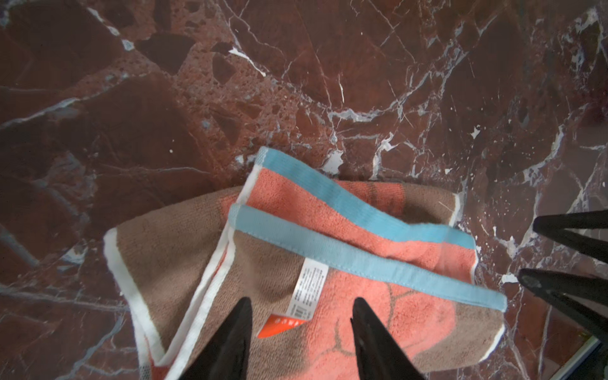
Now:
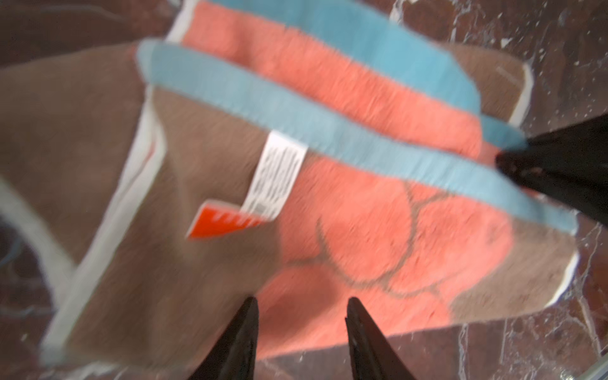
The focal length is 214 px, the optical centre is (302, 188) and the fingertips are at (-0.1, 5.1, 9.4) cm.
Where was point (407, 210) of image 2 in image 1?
[388, 301]
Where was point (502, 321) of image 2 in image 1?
[454, 369]
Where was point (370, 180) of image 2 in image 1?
[367, 284]
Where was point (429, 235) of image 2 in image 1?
[401, 317]
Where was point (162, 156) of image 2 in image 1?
[235, 271]
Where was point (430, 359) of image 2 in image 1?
out of view
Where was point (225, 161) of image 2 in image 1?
[277, 278]
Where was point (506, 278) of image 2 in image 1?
[453, 342]
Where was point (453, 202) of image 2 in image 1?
[416, 296]
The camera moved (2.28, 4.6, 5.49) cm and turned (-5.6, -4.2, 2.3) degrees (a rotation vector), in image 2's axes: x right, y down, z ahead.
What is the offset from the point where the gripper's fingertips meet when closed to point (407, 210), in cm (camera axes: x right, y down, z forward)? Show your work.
Match in image 1: (388, 301)
Lens distortion: small, but non-square pixels can throw off triangulation
Estimated depth ~ 10.3 cm
Right of the camera = (x - centre x) * depth / focal length = (407 - 302) * 10.3 / 214 = 5.1 cm
Down from the camera = (y - centre y) * depth / focal length = (210 - 188) * 10.3 / 214 = 1.1 cm
Offset = (right, down, depth) - fingertips = (5.1, 1.1, 10.3) - (-0.1, 5.1, 9.4) = (5.2, -4.0, 0.9) cm
Between the fingers? no
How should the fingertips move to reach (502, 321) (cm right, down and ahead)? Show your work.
Match in image 1: (454, 369)
Lens distortion: small
With the camera's turn undone = (454, 369) rotated by (5.6, 4.2, -2.3) degrees = (473, 338)
Shift in x = 473 - 502 = -29 px
Pixels from centre = 473 - 302 = 171 px
Depth = (focal length * move right - pixels from centre * move ahead) / shift = (214 * 2.28 - 171 * 5.49) / (-29) = (487.92 - 938.79) / (-29) = -450.87 / (-29) = 15.5 cm
Right of the camera ~ 14.5 cm
Down from the camera ~ 9.0 cm
Offset = (right, down, depth) - fingertips = (14.5, 9.0, 15.5) - (-0.1, 5.1, 9.4) = (14.6, 3.9, 6.1) cm
Between the fingers? no
